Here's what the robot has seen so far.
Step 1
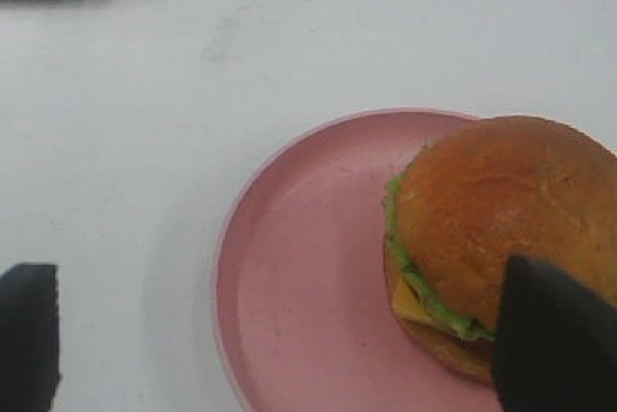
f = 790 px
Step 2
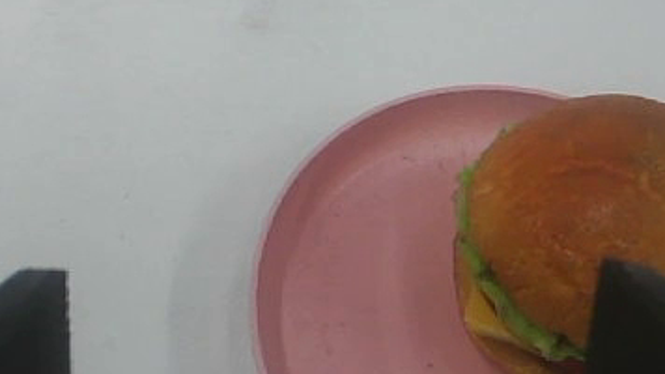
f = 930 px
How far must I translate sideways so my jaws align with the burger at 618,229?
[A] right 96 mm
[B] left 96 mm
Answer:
A
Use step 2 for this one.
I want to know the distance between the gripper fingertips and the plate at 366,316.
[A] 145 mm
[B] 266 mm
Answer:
B
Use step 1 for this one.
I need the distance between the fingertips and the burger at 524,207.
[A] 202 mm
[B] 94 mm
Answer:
A
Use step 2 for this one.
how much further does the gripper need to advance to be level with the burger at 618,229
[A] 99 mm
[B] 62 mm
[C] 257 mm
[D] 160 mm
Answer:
D
